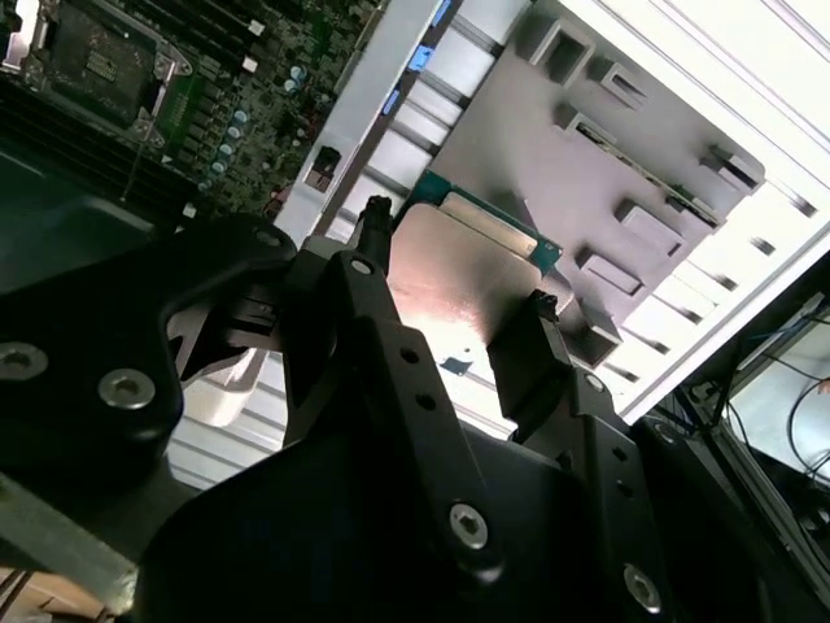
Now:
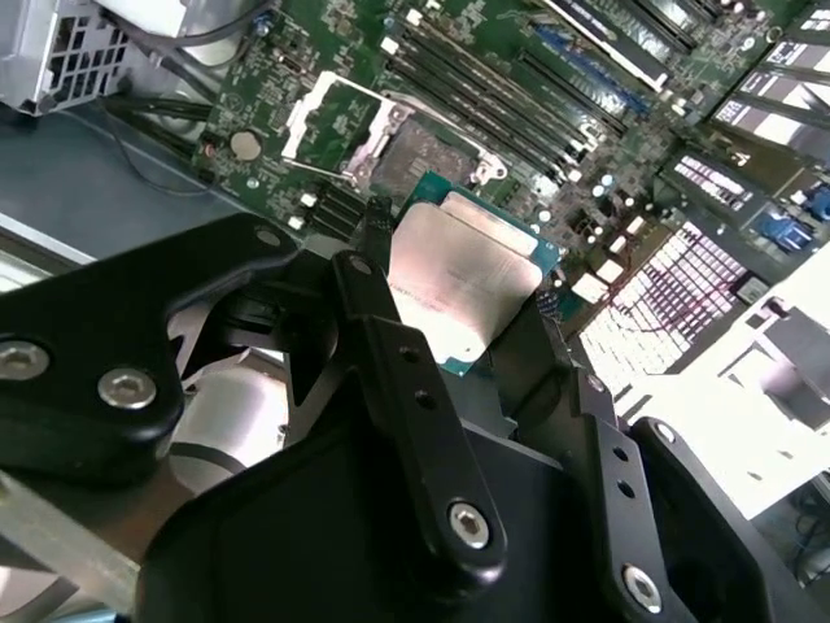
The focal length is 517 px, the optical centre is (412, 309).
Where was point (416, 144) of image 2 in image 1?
[84, 34]
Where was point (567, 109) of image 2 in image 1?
out of view
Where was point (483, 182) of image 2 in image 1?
[166, 78]
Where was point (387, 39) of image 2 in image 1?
out of view
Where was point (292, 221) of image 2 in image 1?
out of view
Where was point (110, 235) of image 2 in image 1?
out of view
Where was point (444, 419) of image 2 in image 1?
on the gripper
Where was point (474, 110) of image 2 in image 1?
out of view
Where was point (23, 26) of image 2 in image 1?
out of view
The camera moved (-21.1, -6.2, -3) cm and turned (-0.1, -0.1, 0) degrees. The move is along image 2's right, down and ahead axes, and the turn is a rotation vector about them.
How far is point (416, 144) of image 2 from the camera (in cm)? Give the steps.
Same point in image 1: (84, 34)
Lens distortion: small
With the camera's turn undone = (84, 34) rotated by (0.1, 0.1, 0) degrees = (85, 33)
Shift in x = 85 - 416 = -331 px
Pixels from centre = 85 - 412 = -327 px
Depth = (focal length * move right - pixels from centre * move ahead) / shift = (517 * (-21.1) - (-327) * (-3)) / (-331) = (-10908.7 - 981) / (-331) = -11889.7 / (-331) = 35.9 cm
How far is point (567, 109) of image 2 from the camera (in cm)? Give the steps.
Same point in image 1: out of view, so can't triangulate
Depth ~ 34.3 cm
